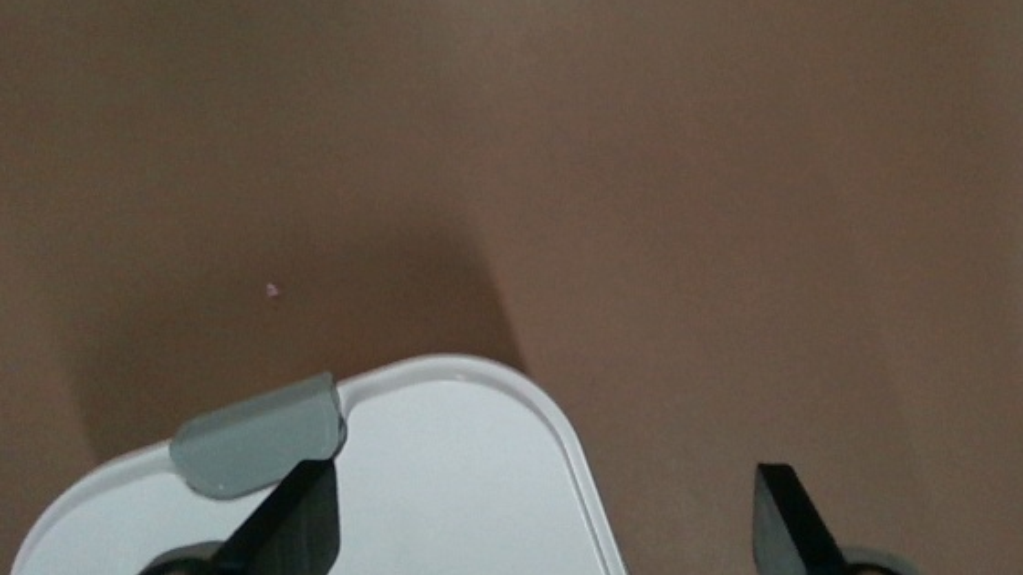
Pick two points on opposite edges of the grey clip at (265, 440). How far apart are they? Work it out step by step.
True size ≈ 6.4 cm
Endpoints: (177, 471), (340, 415)
Size in pixels = √((340 − 177)² + (471 − 415)²) = 172 px
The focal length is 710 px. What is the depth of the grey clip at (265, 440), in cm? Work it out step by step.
Depth = focal length × true size ÷ size in pixels = 710 × 6.4 ÷ 172 = 26.4 cm
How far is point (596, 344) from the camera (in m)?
0.451
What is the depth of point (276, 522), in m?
0.124
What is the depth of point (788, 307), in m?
0.467
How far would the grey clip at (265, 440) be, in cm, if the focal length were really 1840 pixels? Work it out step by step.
Depth = focal length × true size ÷ size in pixels = 1840 × 6.4 ÷ 172 = 68.5 cm
